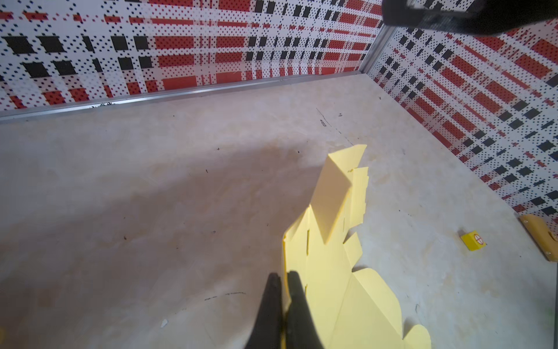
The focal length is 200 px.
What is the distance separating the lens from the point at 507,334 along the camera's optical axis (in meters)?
0.324

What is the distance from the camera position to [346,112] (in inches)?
21.46

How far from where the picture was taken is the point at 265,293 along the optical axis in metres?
0.079

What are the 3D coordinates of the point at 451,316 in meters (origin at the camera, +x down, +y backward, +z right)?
(0.213, -0.311, 0.266)

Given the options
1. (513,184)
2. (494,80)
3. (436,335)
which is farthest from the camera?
(513,184)

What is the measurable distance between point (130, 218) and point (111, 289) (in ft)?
0.243

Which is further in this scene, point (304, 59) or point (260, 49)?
point (304, 59)

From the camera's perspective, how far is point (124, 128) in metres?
0.313

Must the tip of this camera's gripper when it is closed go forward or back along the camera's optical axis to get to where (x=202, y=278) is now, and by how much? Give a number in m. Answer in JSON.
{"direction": "forward", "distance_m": 0.143}

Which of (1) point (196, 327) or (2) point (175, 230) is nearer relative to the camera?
(1) point (196, 327)

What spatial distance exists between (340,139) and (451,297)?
1.107ft

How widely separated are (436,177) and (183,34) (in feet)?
2.135

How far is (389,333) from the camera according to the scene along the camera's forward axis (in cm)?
26.7

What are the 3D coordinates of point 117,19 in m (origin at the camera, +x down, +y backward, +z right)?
(-0.217, -0.299, -0.252)

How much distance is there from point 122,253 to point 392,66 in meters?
0.881

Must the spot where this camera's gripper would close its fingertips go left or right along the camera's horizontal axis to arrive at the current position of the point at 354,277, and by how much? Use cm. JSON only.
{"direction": "right", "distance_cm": 10.7}

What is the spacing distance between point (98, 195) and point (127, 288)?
0.119m

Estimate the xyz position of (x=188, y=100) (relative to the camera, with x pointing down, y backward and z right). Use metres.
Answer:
(-0.133, -0.387, -0.187)

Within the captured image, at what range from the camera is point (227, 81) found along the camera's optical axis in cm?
49.1

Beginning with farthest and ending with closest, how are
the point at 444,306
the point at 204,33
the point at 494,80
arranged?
1. the point at 494,80
2. the point at 204,33
3. the point at 444,306

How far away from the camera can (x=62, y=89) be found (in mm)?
320

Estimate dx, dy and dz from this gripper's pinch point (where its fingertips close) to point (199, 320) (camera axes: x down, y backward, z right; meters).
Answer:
(0.102, -0.122, -0.091)

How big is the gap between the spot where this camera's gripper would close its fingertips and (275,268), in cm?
19.0

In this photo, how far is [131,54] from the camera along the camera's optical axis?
34.1cm

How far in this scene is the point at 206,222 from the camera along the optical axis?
0.897ft

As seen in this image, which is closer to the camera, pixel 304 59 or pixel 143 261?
pixel 143 261
